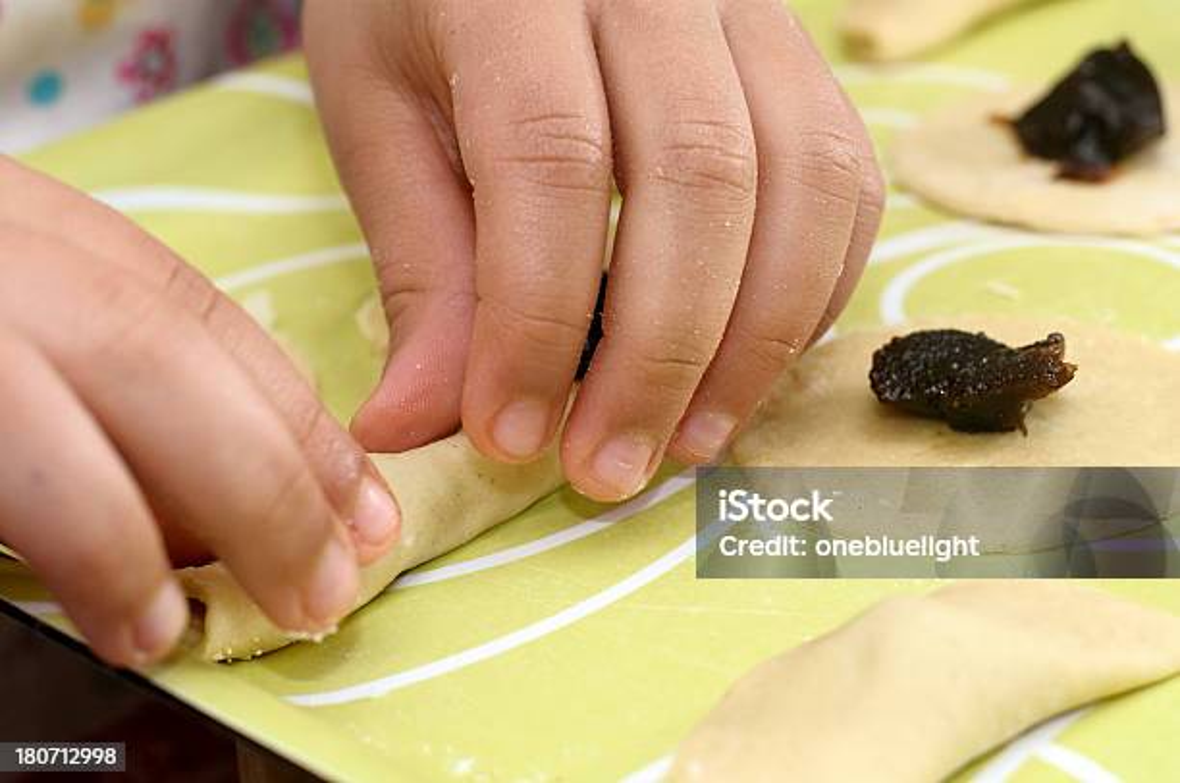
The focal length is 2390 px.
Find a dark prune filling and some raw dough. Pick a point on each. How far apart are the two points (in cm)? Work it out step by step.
Dark prune filling: pixel (968, 377), depth: about 37.0 cm
Raw dough: pixel (429, 531), depth: about 35.6 cm
Difference in the image plane: about 8.6 cm
Depth difference = 37.0 - 35.6 = 1.4 cm
Straight-line distance = sqrt(difference in the image plane^2 + depth difference^2) = sqrt(8.6^2 + 1.4^2) = 8.7 cm
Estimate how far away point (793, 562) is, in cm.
35.4
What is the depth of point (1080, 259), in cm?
43.0
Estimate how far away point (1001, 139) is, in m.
0.477
